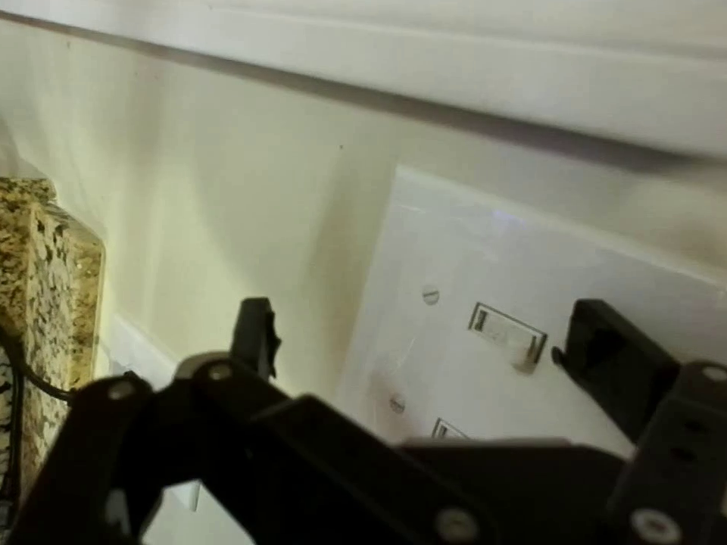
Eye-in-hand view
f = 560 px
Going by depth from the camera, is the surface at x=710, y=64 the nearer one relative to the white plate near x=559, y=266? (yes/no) yes
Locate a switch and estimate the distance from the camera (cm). x=508, y=334, 18.3 centimeters
